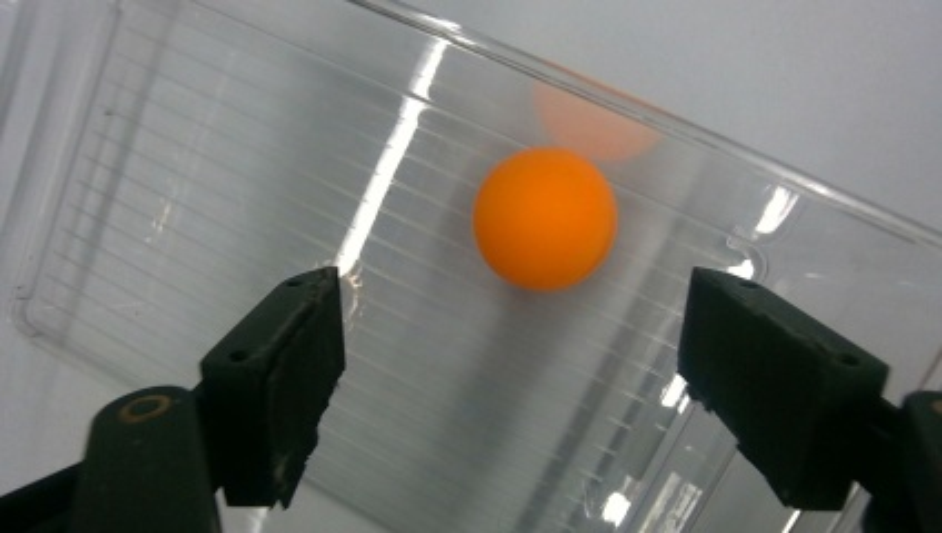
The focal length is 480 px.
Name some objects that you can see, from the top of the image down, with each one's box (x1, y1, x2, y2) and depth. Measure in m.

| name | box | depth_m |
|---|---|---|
| clear plastic container | [11, 0, 942, 533] | 0.183 |
| orange ball | [473, 149, 618, 291] | 0.125 |

